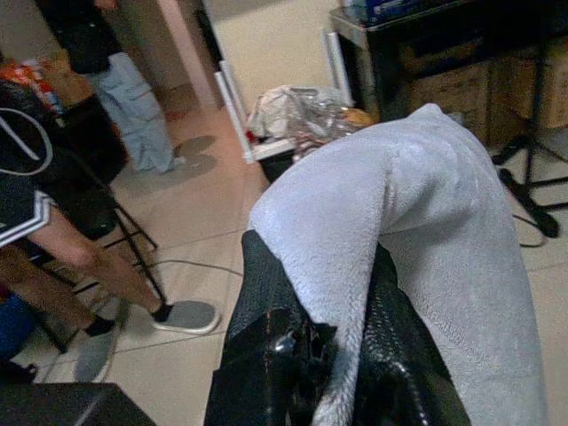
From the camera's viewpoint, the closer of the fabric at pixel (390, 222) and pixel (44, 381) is the fabric at pixel (390, 222).
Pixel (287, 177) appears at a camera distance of 8.6 cm.
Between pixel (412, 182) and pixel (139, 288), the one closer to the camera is pixel (412, 182).
